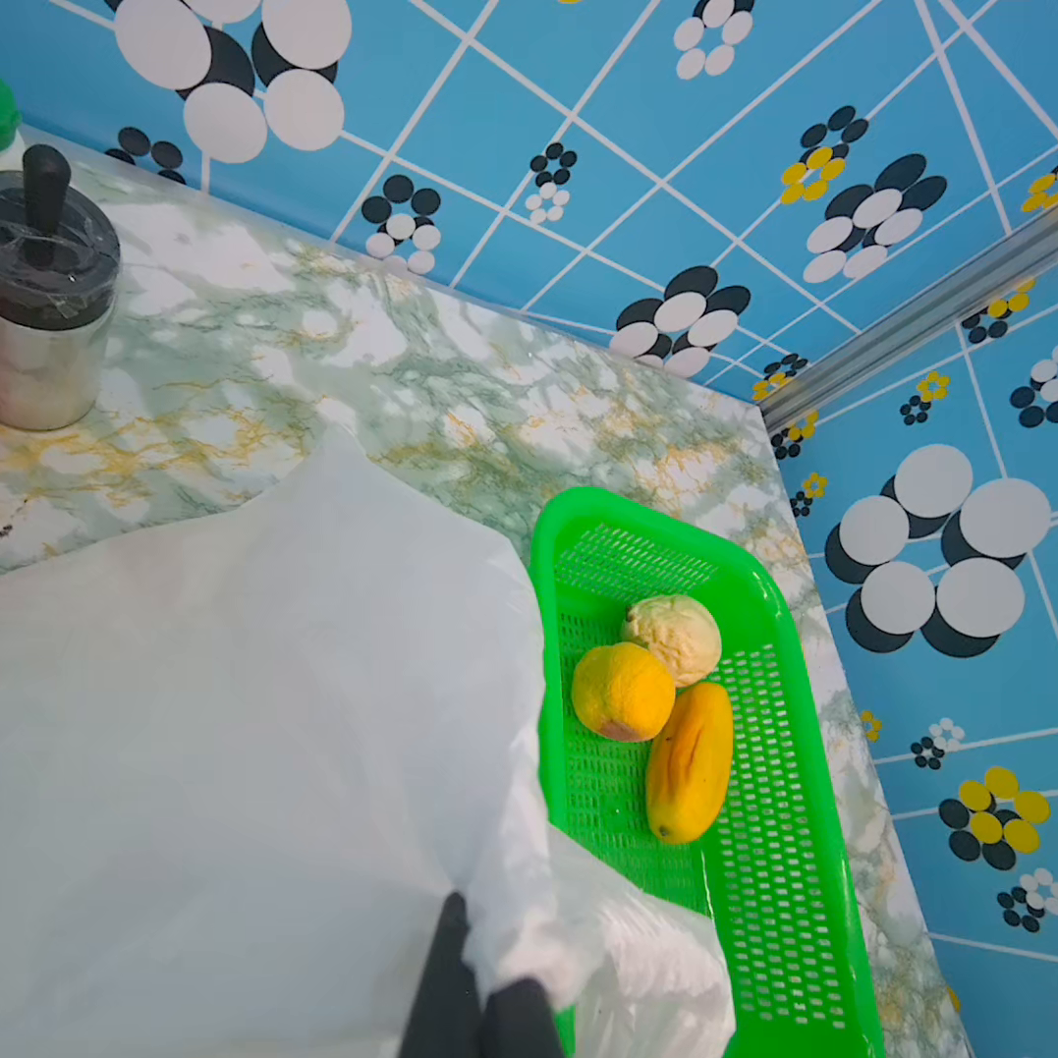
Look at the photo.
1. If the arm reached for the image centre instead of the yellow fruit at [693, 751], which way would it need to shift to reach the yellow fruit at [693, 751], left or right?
right
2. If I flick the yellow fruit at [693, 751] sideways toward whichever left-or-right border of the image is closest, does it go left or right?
right
